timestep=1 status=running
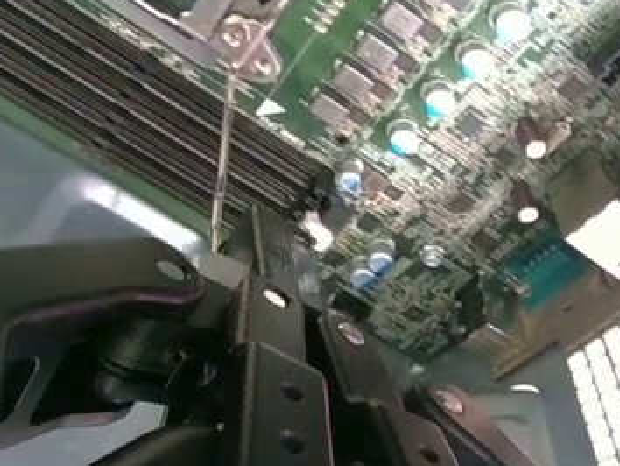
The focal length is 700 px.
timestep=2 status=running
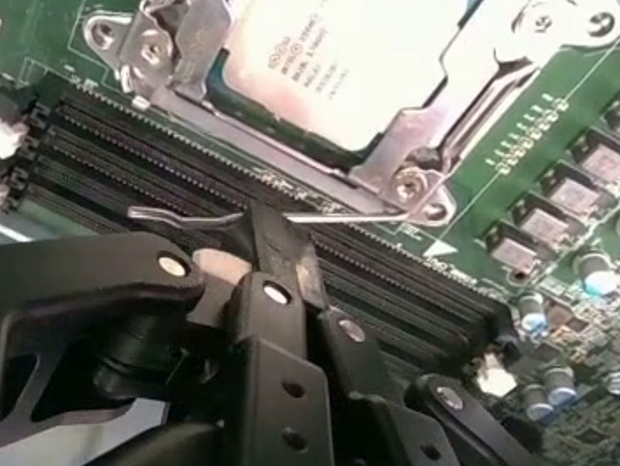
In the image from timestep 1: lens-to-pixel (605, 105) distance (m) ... 0.210
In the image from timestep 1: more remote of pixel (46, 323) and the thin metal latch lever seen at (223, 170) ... thin metal latch lever seen at (223, 170)
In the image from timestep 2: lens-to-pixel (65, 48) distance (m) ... 0.168
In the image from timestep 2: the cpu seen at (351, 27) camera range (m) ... 0.155
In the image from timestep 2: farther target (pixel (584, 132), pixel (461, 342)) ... pixel (461, 342)
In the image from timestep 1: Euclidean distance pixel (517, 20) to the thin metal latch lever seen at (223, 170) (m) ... 0.093
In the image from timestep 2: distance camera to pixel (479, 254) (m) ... 0.198
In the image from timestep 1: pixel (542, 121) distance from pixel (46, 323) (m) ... 0.169
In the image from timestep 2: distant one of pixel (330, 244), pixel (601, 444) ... pixel (601, 444)
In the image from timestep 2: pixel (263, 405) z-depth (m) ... 0.084
